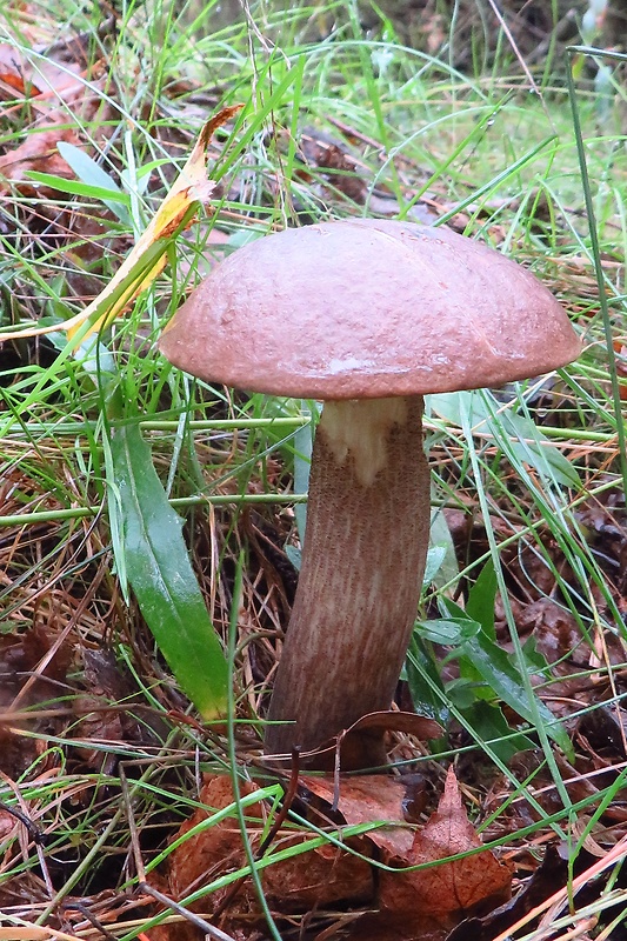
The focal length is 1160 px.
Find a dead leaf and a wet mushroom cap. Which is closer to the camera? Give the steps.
Dead leaf: pixel (277, 879), depth ~ 26.8 cm
Wet mushroom cap: pixel (367, 314), depth ~ 24.3 cm
Comparison: 24.3 < 26.8
Closer to the camera: wet mushroom cap
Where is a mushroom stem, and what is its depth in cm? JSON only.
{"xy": [353, 579], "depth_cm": 29.5}
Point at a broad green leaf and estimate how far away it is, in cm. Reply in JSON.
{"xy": [165, 575], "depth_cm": 29.8}
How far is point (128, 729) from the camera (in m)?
0.31
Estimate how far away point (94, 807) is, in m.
0.29
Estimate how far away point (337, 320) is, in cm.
24.3
